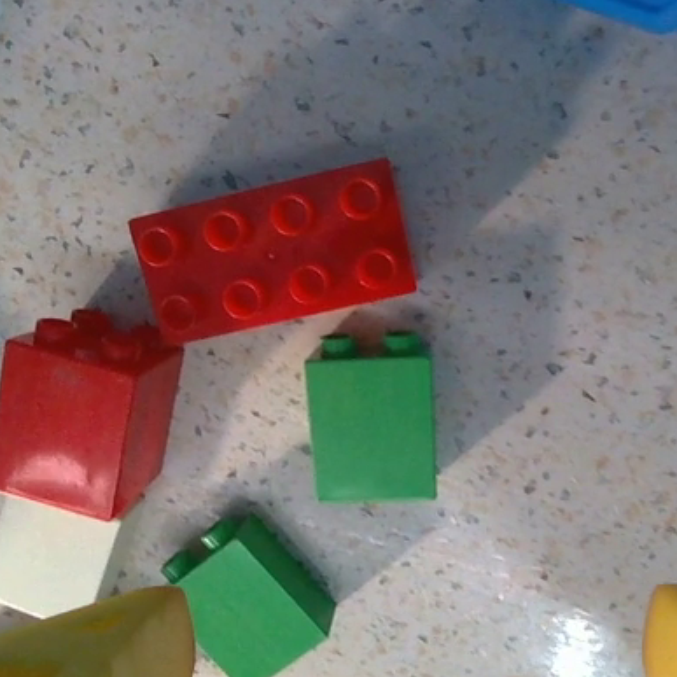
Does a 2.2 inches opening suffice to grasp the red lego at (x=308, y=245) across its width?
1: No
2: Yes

2

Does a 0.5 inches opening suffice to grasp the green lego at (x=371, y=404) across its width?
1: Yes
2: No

2

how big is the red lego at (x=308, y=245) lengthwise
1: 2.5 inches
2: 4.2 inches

1

